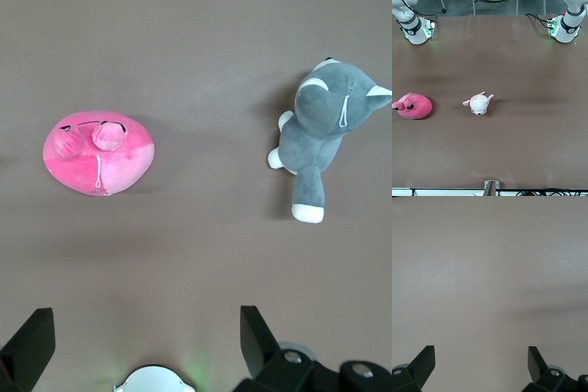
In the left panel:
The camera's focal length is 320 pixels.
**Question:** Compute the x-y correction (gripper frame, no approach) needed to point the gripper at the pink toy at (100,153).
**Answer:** left: 3.6 in, up: 3.5 in

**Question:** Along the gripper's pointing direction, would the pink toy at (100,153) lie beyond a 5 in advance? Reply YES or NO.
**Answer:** YES

